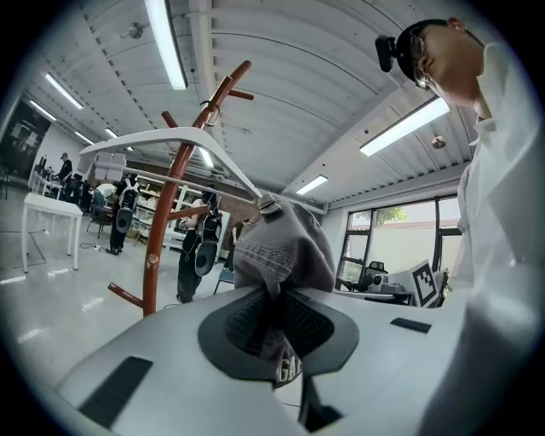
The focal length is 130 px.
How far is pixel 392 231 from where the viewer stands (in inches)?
96.05

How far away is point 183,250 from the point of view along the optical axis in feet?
4.49

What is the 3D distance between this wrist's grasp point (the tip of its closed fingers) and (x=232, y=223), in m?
4.14

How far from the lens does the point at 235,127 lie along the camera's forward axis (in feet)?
6.79

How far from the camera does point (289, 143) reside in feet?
7.29

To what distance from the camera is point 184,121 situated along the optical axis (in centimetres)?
196.4

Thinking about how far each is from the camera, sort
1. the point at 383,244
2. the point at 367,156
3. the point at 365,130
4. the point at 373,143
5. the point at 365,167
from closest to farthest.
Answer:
the point at 373,143
the point at 365,130
the point at 367,156
the point at 365,167
the point at 383,244

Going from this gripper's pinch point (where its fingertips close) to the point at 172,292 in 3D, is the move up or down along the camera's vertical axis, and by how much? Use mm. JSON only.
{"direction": "down", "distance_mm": 1024}

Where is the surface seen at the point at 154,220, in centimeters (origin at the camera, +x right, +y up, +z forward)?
(-24.1, -0.4, 20.8)

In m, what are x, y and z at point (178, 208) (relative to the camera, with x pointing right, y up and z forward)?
(-2.699, 0.284, 3.205)

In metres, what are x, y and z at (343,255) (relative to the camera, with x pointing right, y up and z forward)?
(2.250, -1.203, 3.701)

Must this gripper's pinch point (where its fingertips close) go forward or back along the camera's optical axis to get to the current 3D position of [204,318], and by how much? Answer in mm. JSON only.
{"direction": "back", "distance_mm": 51}

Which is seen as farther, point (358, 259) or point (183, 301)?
point (358, 259)

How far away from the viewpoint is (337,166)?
2466 mm

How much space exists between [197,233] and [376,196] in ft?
12.44

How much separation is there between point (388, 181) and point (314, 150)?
73.49 inches

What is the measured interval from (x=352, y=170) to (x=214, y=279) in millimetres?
3716

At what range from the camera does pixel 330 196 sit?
399.9cm

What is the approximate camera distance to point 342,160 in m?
2.24

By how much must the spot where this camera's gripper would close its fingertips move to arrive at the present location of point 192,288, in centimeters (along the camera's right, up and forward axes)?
(-104.0, -84.7, 126.1)

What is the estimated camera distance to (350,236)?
3684 mm

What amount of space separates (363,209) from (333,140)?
254.4 cm

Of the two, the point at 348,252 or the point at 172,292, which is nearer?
the point at 172,292

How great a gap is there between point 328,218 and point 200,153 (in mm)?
4595

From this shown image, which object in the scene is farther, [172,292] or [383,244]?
[383,244]

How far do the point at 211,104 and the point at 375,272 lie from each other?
10.793 feet

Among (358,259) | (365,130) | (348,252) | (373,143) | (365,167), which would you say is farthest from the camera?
(348,252)
